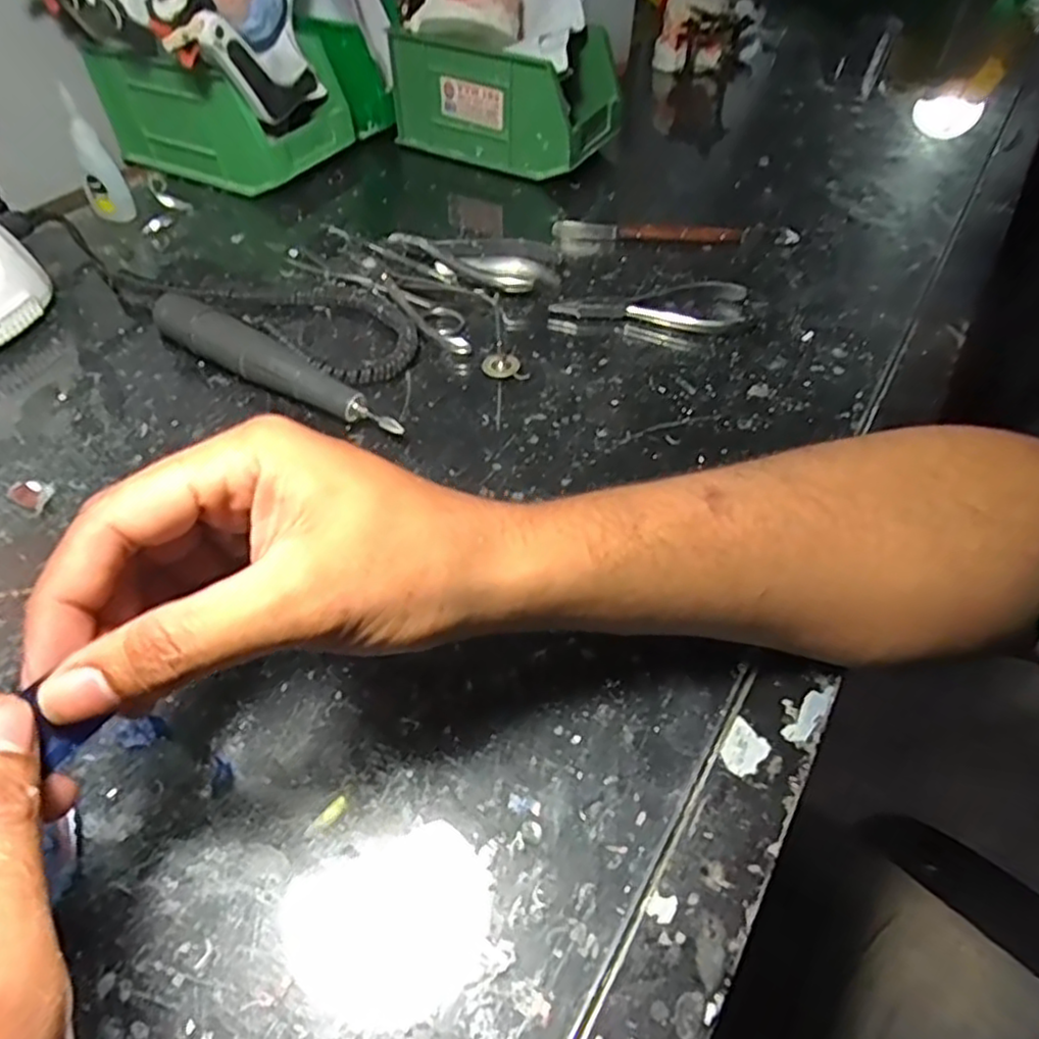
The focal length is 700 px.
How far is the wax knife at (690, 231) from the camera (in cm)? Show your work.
Edge pixels: (552, 231), (798, 239)
Real size across the line of sight ≈ 17.9 cm
Size in pixels = √((798 - 552)² + (239 - 231)²) = 246 px
Distance = focal length · real size / size in pixels = 700 · 17.9 / 246 = 50.9 cm
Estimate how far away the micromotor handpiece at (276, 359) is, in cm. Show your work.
Edge pixels: (154, 305), (403, 431)
Real size across the line of sight ≈ 15.4 cm
Size in pixels = √((403 - 154)² + (431 - 305)²) = 279 px
Distance = focal length · real size / size in pixels = 700 · 15.4 / 279 = 38.6 cm
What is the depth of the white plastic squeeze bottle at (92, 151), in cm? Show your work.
Edge pixels: (57, 82), (127, 222)
Real size across the line of sight ≈ 10.9 cm
Size in pixels = √((127 - 57)² + (222 - 82)²) = 157 px
Distance = focal length · real size / size in pixels = 700 · 10.9 / 157 = 48.6 cm
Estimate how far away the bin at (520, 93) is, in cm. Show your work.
Edge pixels: (393, 103), (622, 103)
Real size across the line of sight ≈ 19.1 cm
Size in pixels = 622 - 393 = 229 px
Distance = focal length · real size / size in pixels = 700 · 19.1 / 229 = 58.4 cm
